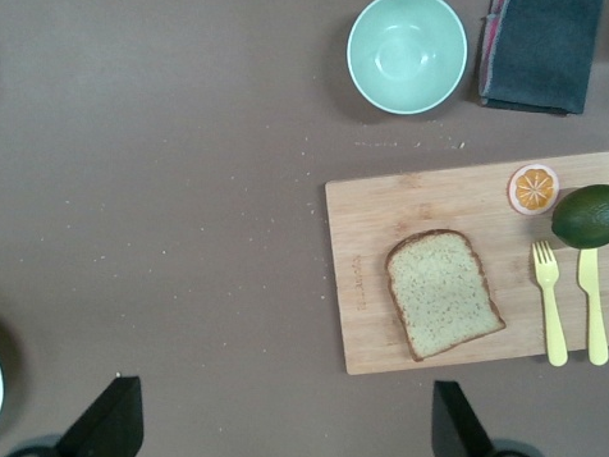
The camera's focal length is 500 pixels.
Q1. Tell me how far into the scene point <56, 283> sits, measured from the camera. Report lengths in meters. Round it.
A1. 0.61 m

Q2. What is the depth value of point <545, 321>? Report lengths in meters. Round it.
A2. 0.58 m

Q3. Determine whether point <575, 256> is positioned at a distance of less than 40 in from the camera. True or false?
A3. True

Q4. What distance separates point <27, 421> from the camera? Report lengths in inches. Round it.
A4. 26 in

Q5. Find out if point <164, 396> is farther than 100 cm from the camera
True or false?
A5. False

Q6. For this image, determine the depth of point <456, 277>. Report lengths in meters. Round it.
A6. 0.57 m

